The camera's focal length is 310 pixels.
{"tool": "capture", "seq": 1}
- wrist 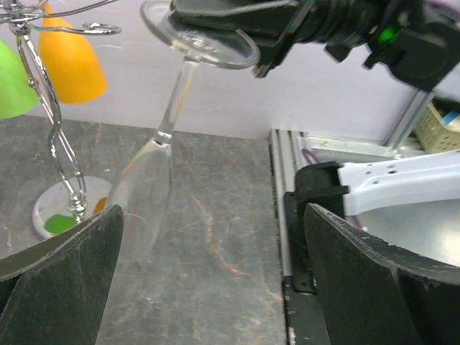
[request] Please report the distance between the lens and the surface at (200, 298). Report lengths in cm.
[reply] About 44.5 cm.
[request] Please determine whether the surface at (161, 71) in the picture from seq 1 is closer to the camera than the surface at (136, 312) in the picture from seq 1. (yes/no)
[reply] No.
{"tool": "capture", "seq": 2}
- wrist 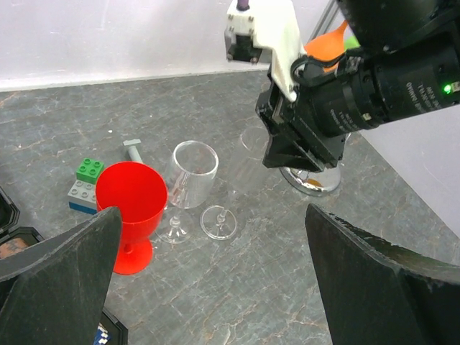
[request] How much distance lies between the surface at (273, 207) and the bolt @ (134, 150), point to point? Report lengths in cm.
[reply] About 28.8 cm.
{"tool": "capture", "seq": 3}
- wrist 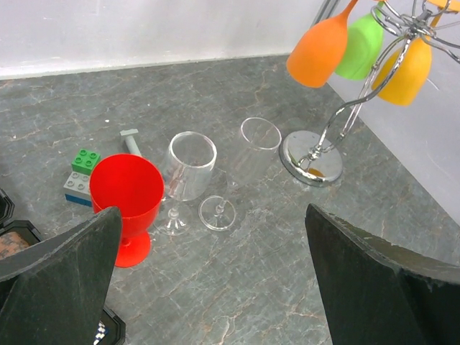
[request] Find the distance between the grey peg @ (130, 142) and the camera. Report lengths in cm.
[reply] About 55.1 cm.
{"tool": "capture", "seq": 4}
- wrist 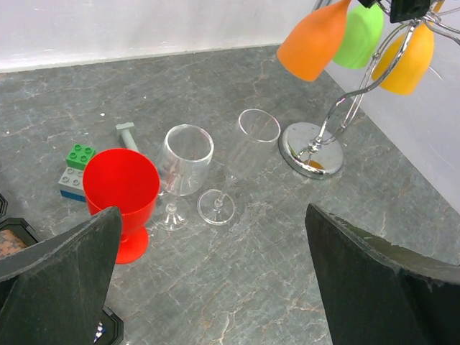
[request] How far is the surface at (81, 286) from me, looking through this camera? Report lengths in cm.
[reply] About 10.1 cm.
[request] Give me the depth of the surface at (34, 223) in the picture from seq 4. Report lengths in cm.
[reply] About 43.5 cm.
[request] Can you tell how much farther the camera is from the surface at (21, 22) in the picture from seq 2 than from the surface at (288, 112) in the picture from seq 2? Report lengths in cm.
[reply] About 29.7 cm.
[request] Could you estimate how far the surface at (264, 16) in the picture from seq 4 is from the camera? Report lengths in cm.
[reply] About 83.6 cm.
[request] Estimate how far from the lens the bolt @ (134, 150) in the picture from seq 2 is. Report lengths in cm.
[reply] About 56.5 cm.
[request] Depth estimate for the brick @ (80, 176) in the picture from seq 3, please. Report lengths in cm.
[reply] About 47.0 cm.
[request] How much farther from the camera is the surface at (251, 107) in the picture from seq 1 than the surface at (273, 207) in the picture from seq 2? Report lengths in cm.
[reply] 10.5 cm.
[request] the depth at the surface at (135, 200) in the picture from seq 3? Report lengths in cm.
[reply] About 40.0 cm.
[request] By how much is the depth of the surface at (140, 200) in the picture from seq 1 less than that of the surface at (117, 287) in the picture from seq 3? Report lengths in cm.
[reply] 19.3 cm.
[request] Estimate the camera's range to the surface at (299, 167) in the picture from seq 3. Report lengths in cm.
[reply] About 65.1 cm.
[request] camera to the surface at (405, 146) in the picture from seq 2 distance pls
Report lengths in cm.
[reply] About 81.8 cm.
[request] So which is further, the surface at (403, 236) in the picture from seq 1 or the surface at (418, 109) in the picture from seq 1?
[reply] The surface at (418, 109) in the picture from seq 1.
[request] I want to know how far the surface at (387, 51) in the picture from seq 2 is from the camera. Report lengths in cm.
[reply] About 20.0 cm.
